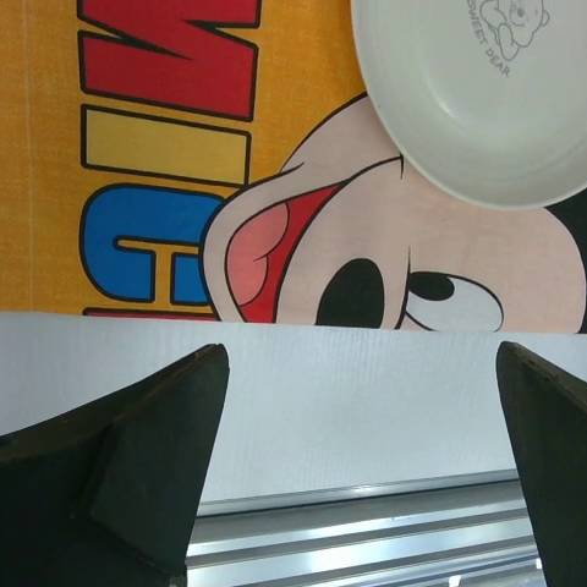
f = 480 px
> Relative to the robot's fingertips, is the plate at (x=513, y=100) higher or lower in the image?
higher
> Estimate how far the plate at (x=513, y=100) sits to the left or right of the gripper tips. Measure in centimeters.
8.6 cm to the right
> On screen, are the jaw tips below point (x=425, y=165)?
yes
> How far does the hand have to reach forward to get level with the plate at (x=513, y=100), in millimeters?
177 mm
